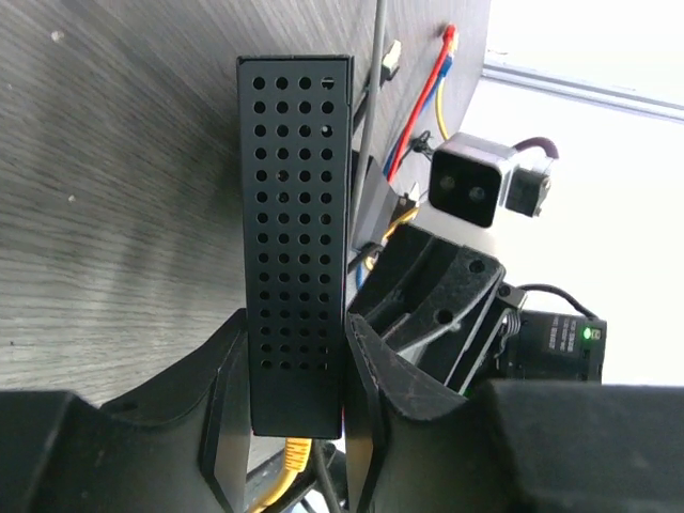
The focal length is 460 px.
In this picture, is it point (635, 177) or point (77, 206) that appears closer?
point (77, 206)

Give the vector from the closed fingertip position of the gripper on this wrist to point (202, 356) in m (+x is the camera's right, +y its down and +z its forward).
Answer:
(-0.013, 0.002, -0.054)

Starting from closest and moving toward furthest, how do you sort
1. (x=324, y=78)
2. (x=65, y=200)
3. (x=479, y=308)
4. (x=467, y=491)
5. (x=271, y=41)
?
(x=467, y=491), (x=324, y=78), (x=65, y=200), (x=271, y=41), (x=479, y=308)

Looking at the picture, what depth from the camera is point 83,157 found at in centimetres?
13.4

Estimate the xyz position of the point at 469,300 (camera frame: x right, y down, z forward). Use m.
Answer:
(0.061, 0.021, 0.226)

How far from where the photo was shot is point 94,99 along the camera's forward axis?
13.1cm

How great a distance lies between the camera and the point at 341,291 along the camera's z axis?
11.1 centimetres

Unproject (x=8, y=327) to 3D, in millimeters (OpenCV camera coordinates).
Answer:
(-100, 21, 128)

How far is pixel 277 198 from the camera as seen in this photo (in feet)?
0.340

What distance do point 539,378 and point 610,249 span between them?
681 mm

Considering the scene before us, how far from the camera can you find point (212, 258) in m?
0.225

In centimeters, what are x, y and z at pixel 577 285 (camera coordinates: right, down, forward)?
(42.5, 5.3, 87.1)

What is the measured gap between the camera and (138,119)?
15.0 cm

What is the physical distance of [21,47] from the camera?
106 mm

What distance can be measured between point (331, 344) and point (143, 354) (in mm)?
121

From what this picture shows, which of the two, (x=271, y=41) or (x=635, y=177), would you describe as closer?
(x=271, y=41)

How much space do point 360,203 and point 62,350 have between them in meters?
0.229

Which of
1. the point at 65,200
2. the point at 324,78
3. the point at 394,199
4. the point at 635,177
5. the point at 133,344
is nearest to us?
the point at 324,78

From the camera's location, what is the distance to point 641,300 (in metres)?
0.843

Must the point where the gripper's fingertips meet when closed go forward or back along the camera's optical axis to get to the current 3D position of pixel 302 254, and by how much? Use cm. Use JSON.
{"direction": "back", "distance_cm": 3.9}

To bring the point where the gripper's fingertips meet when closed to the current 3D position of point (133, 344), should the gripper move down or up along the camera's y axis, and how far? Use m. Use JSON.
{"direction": "down", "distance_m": 0.019}

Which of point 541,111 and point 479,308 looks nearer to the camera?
point 479,308

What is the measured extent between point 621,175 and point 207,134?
2.934 feet

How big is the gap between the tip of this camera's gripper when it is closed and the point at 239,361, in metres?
0.056

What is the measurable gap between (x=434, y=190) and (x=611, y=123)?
80.2 cm

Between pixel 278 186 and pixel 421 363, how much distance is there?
164 mm

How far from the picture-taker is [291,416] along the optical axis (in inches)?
4.81
